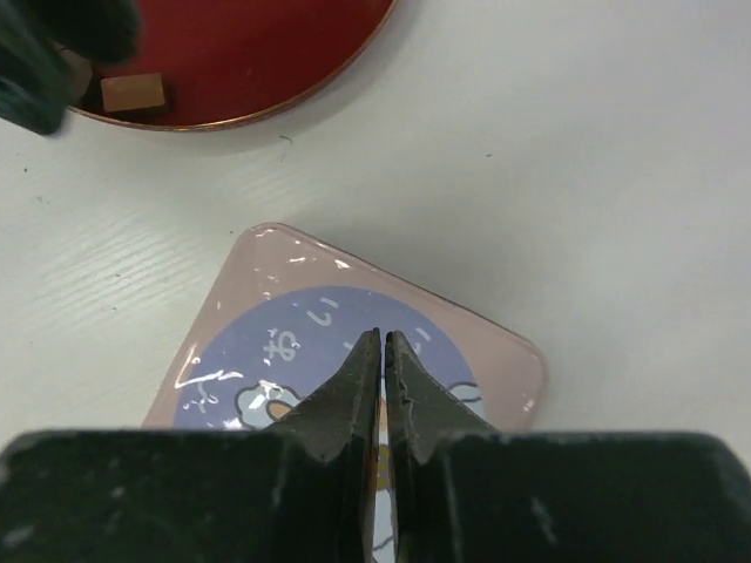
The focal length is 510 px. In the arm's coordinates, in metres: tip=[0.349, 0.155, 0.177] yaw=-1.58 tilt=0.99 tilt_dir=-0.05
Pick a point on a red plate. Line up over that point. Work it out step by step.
Red plate: pixel (245, 55)
Going straight down, the gripper lands at: (365, 336)
Offset right in the picture ≈ -0.079 m
Offset up in the picture ≈ 0.181 m
Picture right, in the arm's axes = (cos(yaw), sin(yaw)) = (cos(-1.58), sin(-1.58)) = (-0.009, -1.000)
Picture up, in the arm's axes = (-sin(yaw), cos(yaw)) = (1.000, -0.009)
Move = offset right * picture right + offset up * picture up = -0.079 * (-0.009, -1.000) + 0.181 * (1.000, -0.009) = (0.182, 0.077) m
Goal = tip + move = (0.349, 0.155) + (0.182, 0.077) = (0.531, 0.232) m
Length of the move = sqrt(0.182^2 + 0.077^2) = 0.198 m
Lined up before the move (within 0.02 m)? 0.198 >= 0.02, so no
